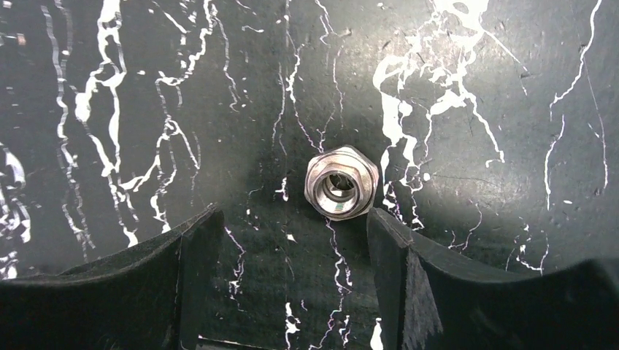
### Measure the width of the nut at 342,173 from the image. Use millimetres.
Approximately 46 mm.

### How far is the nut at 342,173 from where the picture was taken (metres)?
Looks like 0.181 m.

